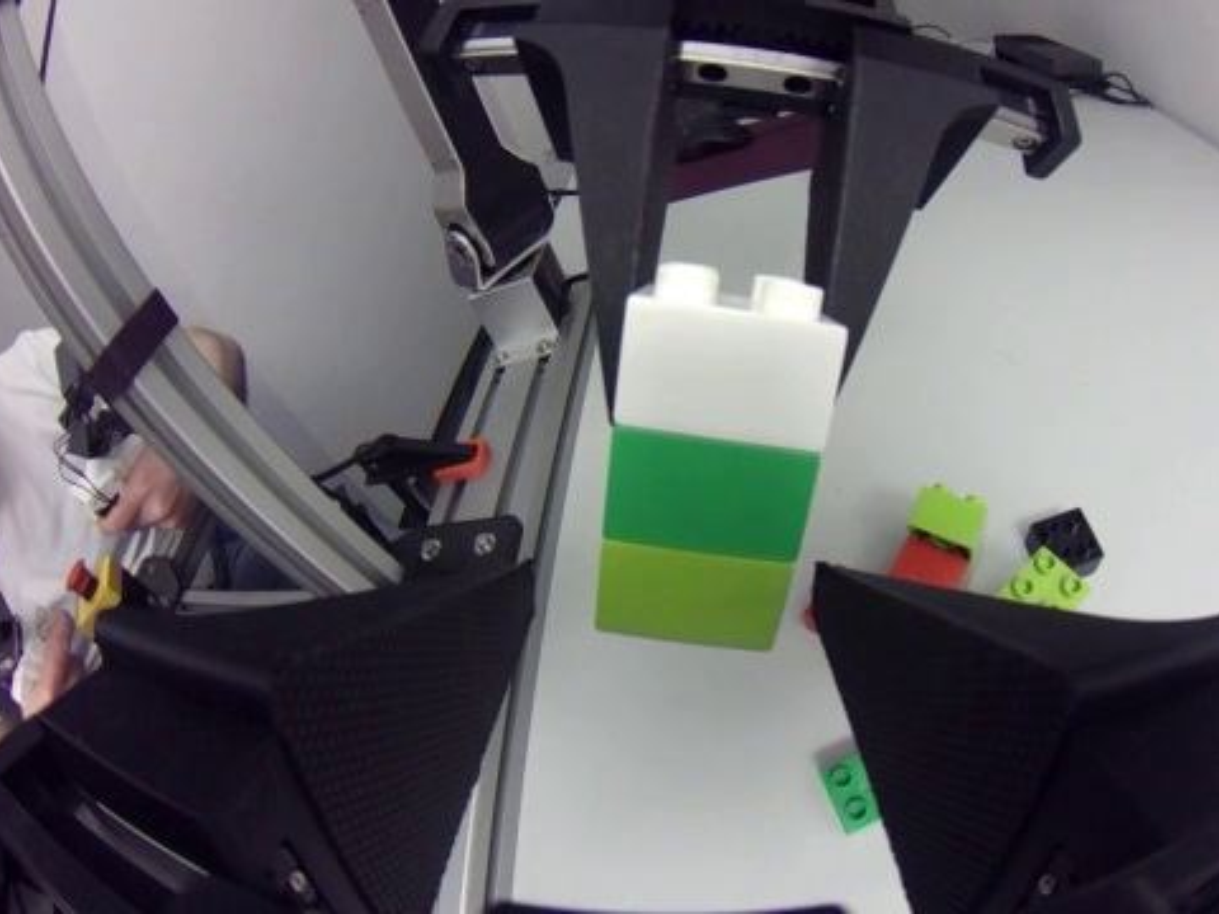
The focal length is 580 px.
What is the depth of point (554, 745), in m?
0.260
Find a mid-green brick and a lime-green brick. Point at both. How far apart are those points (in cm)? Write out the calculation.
Mid-green brick: at (704, 491), depth ≈ 8.6 cm
Lime-green brick: at (702, 592), depth ≈ 9.1 cm
Gap in the image plane ≈ 1.7 cm
Depth gap = 9.1 − 8.6 = 0.5 cm
Total distance = √(gap in the image plane² + depth gap²) = √(1.7² + 0.5²) = 1.8 cm
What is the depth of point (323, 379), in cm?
129.2
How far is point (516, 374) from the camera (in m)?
0.427
